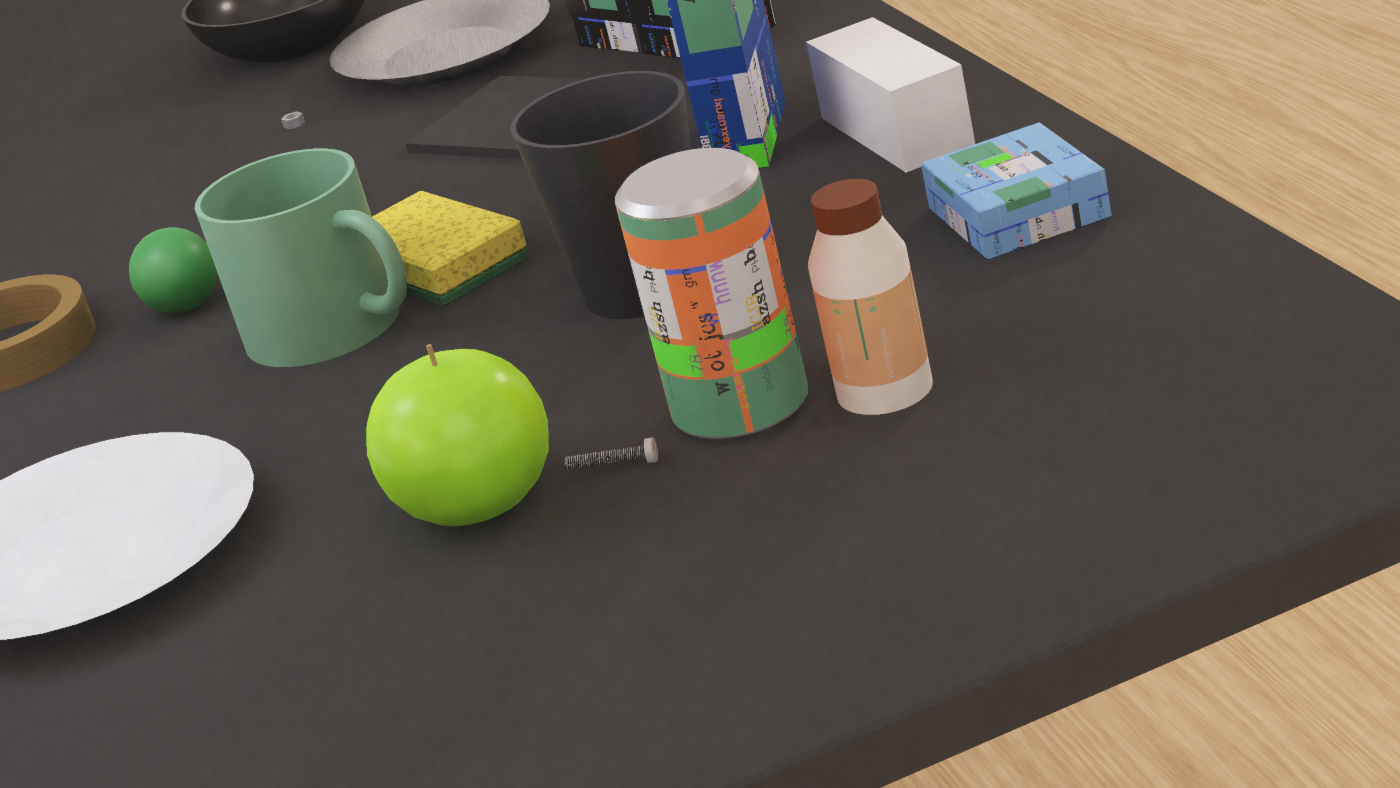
> i need the depth for the block at (891, 93)
(A) 0.88 m
(B) 0.44 m
(C) 0.62 m
(D) 1.26 m
D
> How far is the cup at (599, 170) located from the plate at (112, 524)?
(A) 0.14 m
(B) 0.29 m
B
> whether the cup at (599, 170) is farther from the viewer than the nut at (293, 120)
(A) Yes
(B) No
B
> Tell me how far it is between the block at (891, 93) and the nut at (293, 120).
(A) 0.48 m
(B) 0.21 m
(C) 0.32 m
(D) 0.72 m
A
> Tell me the distance from the viewpoint to the plate at (112, 524).
(A) 1.12 m
(B) 0.61 m
A
> distance camera pixel (1226, 345)
(A) 2.25 m
(B) 1.05 m
B
